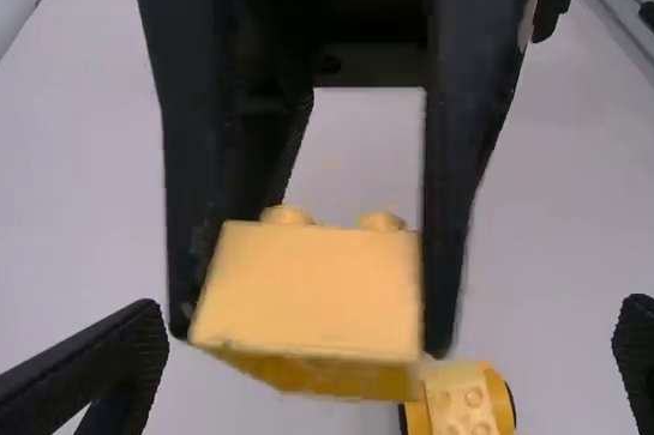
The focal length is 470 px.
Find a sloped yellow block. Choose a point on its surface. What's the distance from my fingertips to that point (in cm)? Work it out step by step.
Where the fingertips would meet: at (391, 324), depth ≈ 9.5 cm
Sloped yellow block: at (309, 306), depth ≈ 6.6 cm
Ahead = object depth − fingertip depth = 6.6 − 9.5 = -2.9 cm
Right of the fingertips ≈ -1.2 cm
Down from the fingertips ≈ -1.3 cm
Total distance = √(ahead² + right² + down²) = √((-2.9)² + (-1.2)² + (-1.3)²) = 3.4 cm
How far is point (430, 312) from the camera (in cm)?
6.4
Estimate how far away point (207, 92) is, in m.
0.07
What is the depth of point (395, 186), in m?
0.38
